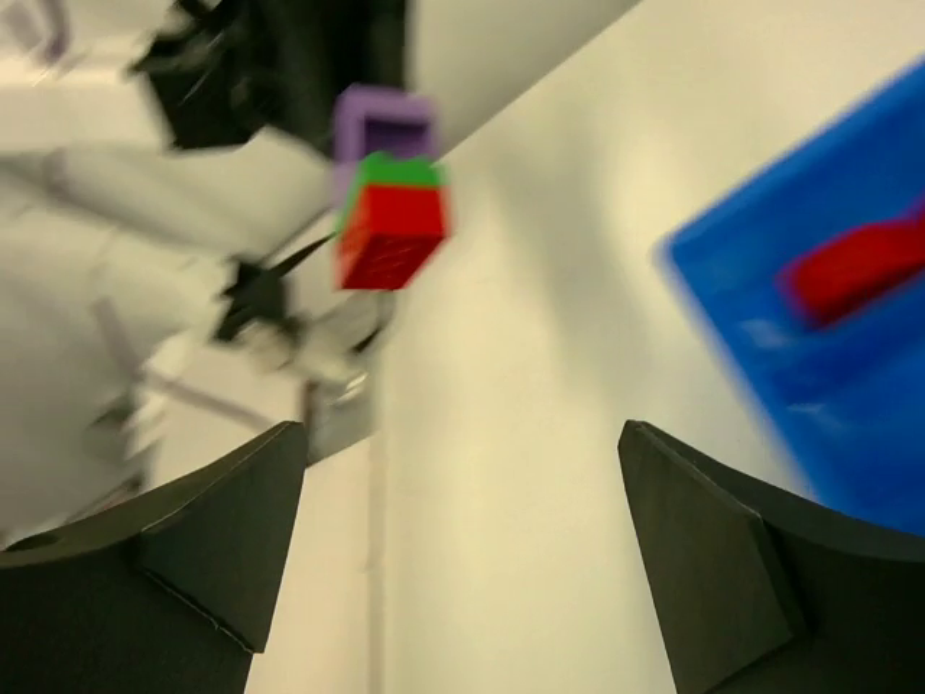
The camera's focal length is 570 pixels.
How close are the fingertips to the bright blue plastic divided tray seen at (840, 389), distance-wise? Tell me briefly. Answer: My estimate: 256 millimetres.
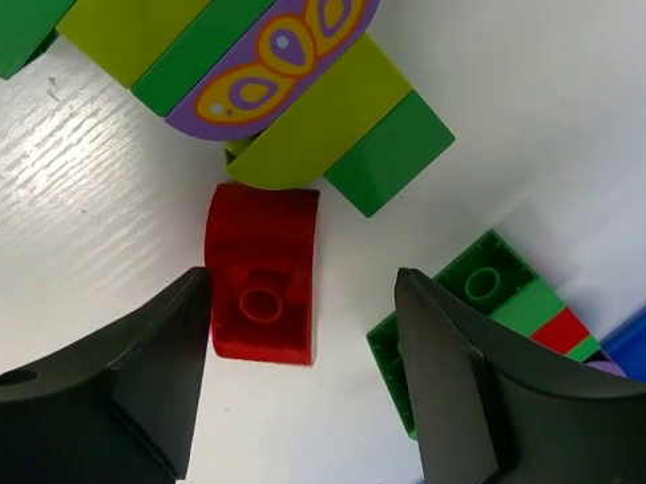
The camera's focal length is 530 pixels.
How close are the fingertips to the green brick seen at (395, 152), distance-wise? Tell me briefly. Answer: My estimate: 46 millimetres.
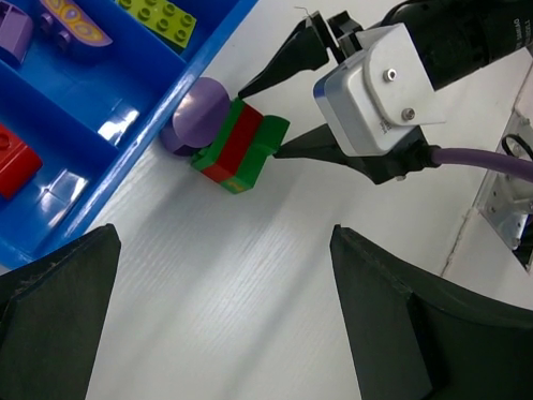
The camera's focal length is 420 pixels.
How close are the fingertips to the green brick seen at (167, 20), distance-wise? Tell me briefly. Answer: My estimate: 243 millimetres.
